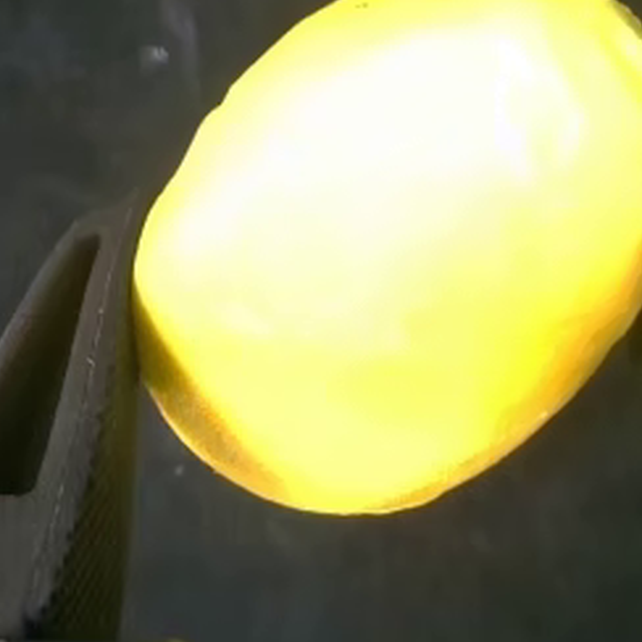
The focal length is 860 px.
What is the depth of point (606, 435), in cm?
16.2
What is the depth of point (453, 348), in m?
0.10
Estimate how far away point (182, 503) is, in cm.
18.0
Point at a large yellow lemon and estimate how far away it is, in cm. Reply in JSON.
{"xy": [406, 238], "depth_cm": 9.9}
